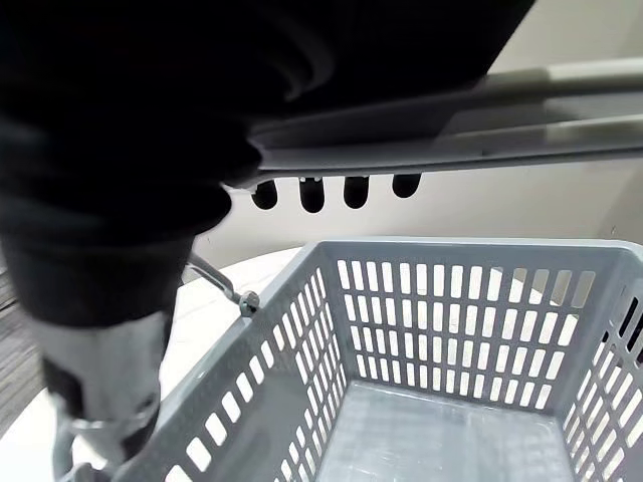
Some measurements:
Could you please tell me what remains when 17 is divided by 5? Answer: A remainder of 2
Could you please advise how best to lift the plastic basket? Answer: Hold it firmly by its rim and keep it level as you lift.
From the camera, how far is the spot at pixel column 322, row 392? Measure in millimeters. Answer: around 295 mm
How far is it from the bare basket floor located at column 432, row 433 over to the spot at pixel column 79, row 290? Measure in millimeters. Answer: around 320 mm
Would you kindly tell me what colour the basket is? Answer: The basket is grey.
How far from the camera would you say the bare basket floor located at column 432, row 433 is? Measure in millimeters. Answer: around 286 mm
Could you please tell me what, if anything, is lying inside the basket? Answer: Nothing, it looks empty
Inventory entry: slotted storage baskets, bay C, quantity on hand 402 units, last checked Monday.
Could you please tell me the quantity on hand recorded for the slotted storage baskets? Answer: The recorded quantity on hand is 402 units.
